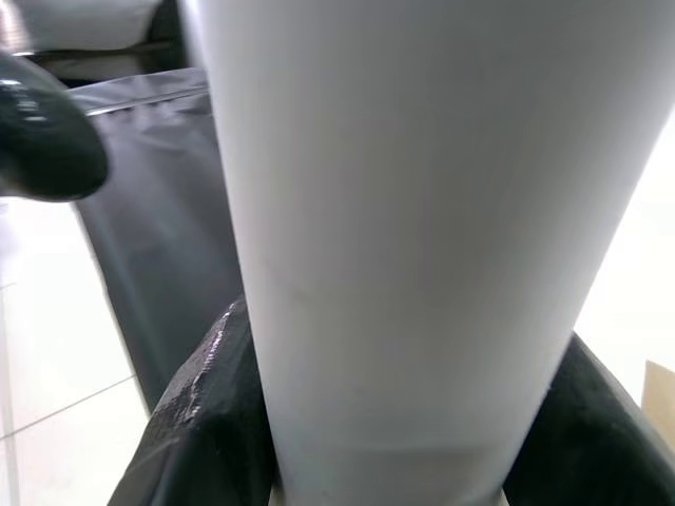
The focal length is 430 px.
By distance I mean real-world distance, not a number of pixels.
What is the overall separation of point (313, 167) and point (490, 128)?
0.063ft

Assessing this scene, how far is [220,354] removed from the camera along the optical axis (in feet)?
0.209

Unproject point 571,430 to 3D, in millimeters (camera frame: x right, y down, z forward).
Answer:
(33, 25, 58)

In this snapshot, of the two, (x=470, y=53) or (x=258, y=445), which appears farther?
(x=258, y=445)

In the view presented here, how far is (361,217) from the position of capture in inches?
1.89

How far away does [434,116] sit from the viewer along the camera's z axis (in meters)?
0.042

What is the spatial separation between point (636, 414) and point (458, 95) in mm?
51

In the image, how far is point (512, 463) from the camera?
6.3 centimetres

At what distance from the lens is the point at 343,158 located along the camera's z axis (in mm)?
46

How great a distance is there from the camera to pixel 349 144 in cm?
4.5

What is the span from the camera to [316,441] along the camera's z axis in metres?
0.058

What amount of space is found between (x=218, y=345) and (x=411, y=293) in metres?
0.032

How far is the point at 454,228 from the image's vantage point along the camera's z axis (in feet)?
0.156

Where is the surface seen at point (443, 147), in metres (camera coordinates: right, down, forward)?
(0.011, -0.011, 0.043)

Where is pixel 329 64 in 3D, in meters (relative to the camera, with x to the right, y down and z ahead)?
(-0.001, -0.019, 0.042)

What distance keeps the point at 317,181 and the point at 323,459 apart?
3.9 centimetres

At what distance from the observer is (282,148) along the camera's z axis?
4.9 centimetres
